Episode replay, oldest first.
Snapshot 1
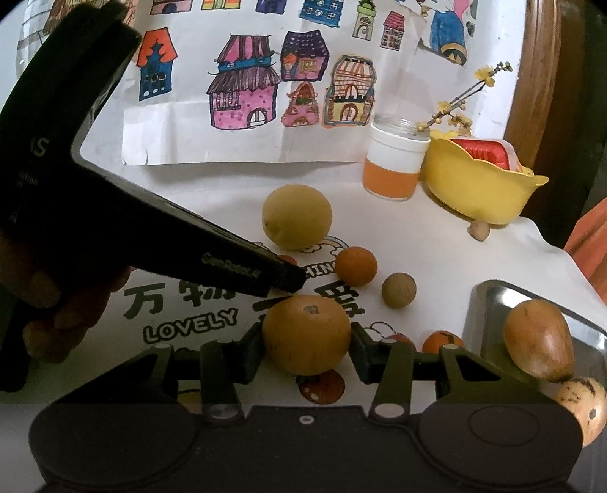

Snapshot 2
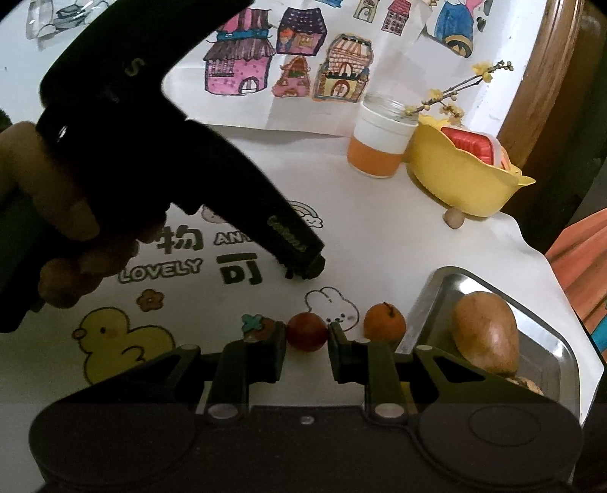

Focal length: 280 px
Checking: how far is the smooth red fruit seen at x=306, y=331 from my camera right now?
about 14 cm
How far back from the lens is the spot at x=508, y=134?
about 38 cm
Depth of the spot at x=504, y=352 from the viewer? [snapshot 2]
about 16 cm
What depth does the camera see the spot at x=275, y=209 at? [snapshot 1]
about 22 cm
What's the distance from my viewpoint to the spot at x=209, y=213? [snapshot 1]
about 28 cm
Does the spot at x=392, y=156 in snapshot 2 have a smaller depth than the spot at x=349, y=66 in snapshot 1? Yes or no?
no
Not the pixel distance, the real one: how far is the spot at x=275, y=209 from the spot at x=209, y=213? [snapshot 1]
about 9 cm
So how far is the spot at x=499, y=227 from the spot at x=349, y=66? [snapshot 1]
about 32 cm
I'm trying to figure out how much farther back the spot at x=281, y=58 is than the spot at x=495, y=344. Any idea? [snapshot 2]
about 10 cm
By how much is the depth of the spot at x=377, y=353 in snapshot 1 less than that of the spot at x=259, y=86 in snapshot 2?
18 cm
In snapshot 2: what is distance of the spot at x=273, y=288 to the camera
about 20 cm
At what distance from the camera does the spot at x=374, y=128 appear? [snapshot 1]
about 33 cm
